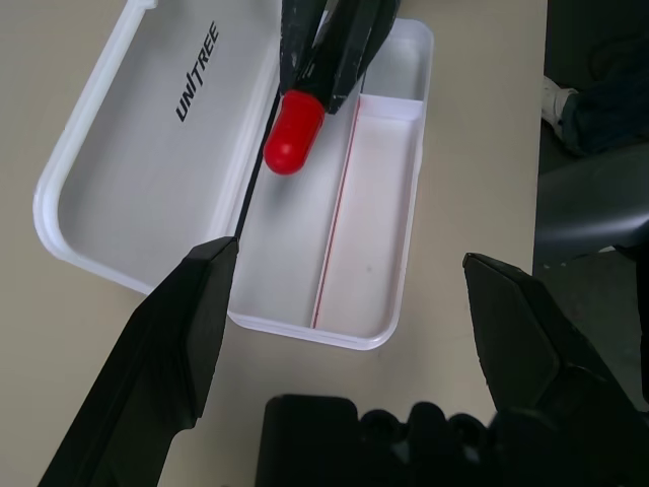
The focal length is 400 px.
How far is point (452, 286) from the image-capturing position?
19.6 centimetres

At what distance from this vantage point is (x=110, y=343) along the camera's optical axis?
0.193 m

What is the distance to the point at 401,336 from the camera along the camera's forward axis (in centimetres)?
18.8

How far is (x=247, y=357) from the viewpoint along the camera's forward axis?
0.188m

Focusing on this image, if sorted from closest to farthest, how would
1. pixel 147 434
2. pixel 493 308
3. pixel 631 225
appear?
pixel 147 434 → pixel 493 308 → pixel 631 225

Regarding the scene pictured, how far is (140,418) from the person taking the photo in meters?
0.071

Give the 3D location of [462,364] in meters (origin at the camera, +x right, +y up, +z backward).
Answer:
(0.064, -0.054, -0.181)

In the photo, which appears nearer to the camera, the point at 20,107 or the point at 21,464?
the point at 21,464

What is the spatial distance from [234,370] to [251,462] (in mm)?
39

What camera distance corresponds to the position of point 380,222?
209 mm

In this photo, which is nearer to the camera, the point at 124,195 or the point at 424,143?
the point at 124,195

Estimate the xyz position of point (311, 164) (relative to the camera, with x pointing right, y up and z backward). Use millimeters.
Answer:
(-6, 45, -226)

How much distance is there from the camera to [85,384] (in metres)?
0.186

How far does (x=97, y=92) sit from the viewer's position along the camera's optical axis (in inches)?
5.05

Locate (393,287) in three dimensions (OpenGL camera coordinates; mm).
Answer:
(35, -21, -196)

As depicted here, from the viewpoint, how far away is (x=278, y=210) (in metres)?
0.215

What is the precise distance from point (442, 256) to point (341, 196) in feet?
0.201

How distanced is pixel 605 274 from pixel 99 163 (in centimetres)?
105.4

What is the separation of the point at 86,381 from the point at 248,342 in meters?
0.077

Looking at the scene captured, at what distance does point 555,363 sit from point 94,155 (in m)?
0.142

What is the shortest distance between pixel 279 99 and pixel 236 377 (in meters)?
0.155

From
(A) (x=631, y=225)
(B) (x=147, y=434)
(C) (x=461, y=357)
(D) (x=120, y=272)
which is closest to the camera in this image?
(B) (x=147, y=434)

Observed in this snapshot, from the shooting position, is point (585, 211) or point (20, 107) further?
point (585, 211)
